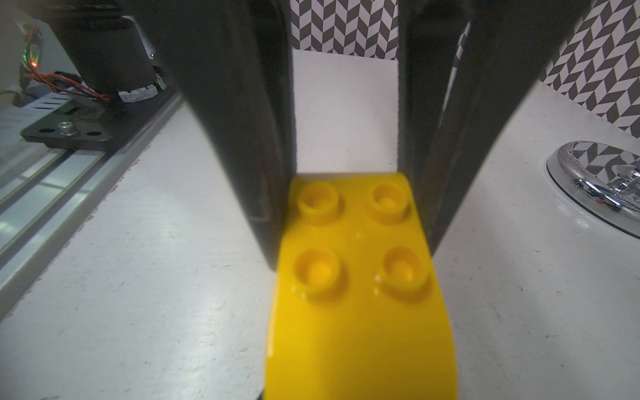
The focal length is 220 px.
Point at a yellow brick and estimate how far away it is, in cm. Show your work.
Location: (341, 270)
Opposite edges: (276, 286), (438, 286)
Span in pixels = 438 − 276 = 162 px
Physical span ≈ 3.8 cm
Depth = focal length × physical span ÷ span in pixels = 220 × 3.8 ÷ 162 = 5.2 cm
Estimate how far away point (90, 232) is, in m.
0.142
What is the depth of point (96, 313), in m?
0.114
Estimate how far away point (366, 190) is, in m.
0.067
